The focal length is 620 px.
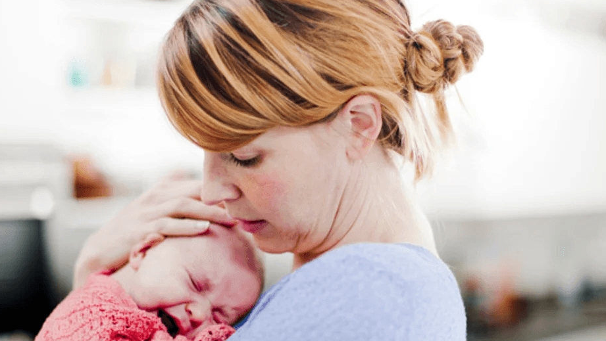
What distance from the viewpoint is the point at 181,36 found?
774mm

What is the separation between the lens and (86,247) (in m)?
1.00

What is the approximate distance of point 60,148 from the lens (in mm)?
2577

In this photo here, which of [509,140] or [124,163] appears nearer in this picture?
[124,163]

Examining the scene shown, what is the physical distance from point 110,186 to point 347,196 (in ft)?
6.89

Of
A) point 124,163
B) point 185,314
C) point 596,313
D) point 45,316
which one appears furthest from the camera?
point 596,313

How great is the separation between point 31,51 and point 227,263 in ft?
6.71

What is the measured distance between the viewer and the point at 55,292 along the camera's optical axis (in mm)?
2272

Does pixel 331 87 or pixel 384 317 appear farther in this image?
pixel 331 87

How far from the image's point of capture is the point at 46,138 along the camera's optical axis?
258 centimetres

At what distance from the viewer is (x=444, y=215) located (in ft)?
11.0

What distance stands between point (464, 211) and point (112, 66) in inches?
77.5

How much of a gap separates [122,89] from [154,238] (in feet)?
6.44

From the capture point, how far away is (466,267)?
10.5 feet

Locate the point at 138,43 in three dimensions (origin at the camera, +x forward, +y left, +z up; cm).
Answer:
(289, 77, 60)

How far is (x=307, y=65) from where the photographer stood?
0.72 m

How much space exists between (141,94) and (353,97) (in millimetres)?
2181

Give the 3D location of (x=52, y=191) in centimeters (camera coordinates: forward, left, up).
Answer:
(239, 97, -8)

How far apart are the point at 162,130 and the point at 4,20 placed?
798 millimetres

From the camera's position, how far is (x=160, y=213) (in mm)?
942

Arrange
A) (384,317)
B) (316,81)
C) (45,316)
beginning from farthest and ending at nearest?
(45,316) > (316,81) > (384,317)

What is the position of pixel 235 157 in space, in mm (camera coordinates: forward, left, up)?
(776, 84, 16)

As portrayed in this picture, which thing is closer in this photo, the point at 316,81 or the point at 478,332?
the point at 316,81
